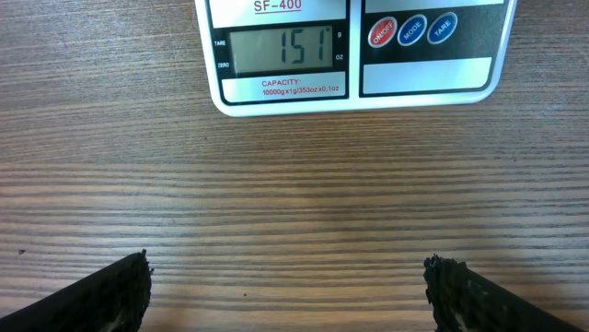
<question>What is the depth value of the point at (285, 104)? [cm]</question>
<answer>About 16.1 centimeters.</answer>
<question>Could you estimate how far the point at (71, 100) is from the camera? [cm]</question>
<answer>About 17.9 centimeters.</answer>
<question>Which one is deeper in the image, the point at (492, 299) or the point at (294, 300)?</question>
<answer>The point at (294, 300).</answer>
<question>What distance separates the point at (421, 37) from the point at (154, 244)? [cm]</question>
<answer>About 21.0 centimeters.</answer>
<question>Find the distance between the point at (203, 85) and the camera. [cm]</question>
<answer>About 17.5 centimeters.</answer>
